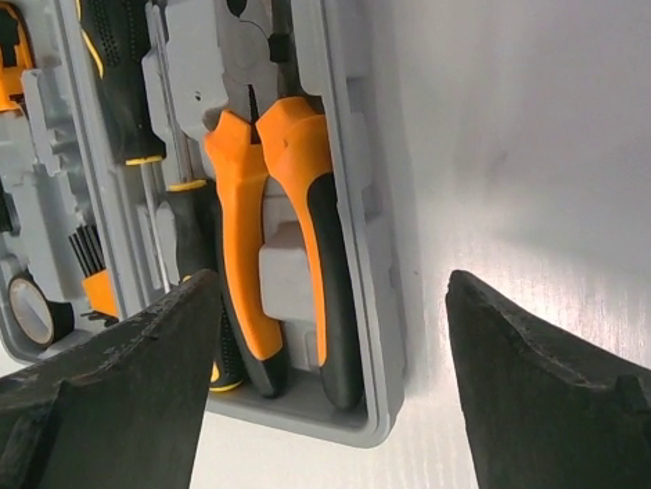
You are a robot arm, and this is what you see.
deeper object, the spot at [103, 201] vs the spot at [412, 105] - The spot at [103, 201].
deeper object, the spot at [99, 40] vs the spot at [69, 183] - The spot at [69, 183].
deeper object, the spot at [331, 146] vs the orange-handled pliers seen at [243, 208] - The orange-handled pliers seen at [243, 208].
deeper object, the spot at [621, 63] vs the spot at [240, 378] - The spot at [240, 378].
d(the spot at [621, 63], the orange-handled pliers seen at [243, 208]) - 12.3 centimetres.
